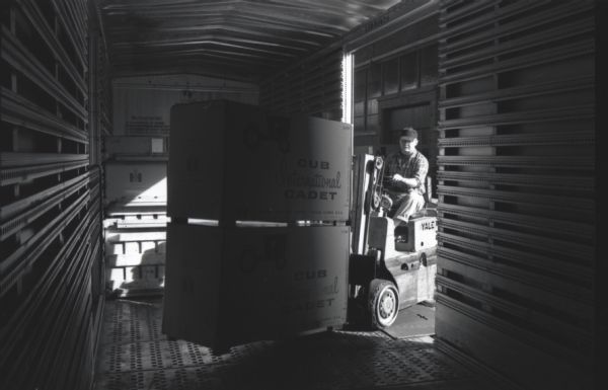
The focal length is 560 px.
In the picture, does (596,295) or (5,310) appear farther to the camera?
(596,295)

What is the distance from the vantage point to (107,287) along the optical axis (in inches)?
265

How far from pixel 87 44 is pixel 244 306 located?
2649 mm

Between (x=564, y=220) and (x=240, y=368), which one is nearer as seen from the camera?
(x=564, y=220)

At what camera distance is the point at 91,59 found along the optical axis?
522cm

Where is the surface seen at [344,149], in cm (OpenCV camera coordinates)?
(31, -35, 432)

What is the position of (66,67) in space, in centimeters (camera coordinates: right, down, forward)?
(-114, -61, 269)

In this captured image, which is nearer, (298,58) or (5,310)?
(5,310)

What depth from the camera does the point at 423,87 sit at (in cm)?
1168

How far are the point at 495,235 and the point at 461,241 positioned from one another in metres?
0.43

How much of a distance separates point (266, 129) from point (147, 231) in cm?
356

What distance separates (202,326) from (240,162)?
1143 millimetres

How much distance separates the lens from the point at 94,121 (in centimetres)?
528

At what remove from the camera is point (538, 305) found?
3891mm

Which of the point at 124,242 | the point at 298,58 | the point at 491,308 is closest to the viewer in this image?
the point at 491,308

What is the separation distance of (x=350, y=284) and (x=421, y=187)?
5.99ft

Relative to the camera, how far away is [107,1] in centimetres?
545

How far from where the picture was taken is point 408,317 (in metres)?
6.07

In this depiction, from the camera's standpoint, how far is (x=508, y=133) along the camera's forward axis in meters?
4.19

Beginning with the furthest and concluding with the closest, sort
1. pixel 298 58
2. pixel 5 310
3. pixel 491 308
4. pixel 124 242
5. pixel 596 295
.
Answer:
1. pixel 298 58
2. pixel 124 242
3. pixel 491 308
4. pixel 596 295
5. pixel 5 310

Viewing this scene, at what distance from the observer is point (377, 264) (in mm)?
5738

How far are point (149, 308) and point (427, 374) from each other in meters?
3.36

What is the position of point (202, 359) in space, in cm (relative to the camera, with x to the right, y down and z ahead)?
(-83, 134, 458)
